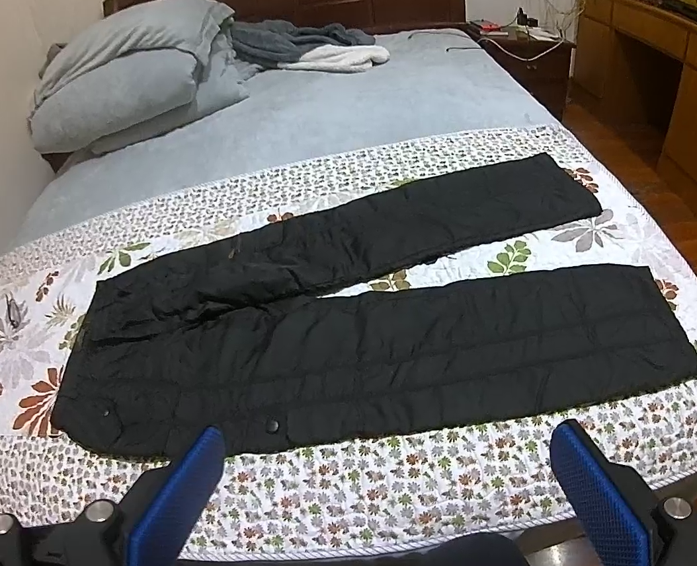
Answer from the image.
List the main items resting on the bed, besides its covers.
pillows, trousers, bundled dark and white fabric
Compute the depth of the wooden desk at column 666, row 24 in camera coordinates. No need to be exact.
roughly 110 centimeters
Next, the distance between the wooden desk at column 666, row 24 and point column 637, row 104. No need to be exact.
roughly 70 centimeters
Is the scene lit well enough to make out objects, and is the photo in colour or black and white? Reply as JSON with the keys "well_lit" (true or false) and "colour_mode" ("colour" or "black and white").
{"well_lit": true, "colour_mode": "colour"}
what's the real distance point column 332, row 267 to point column 271, row 555
No need to be exact.
roughly 41 centimeters
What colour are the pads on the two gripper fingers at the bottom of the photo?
blue
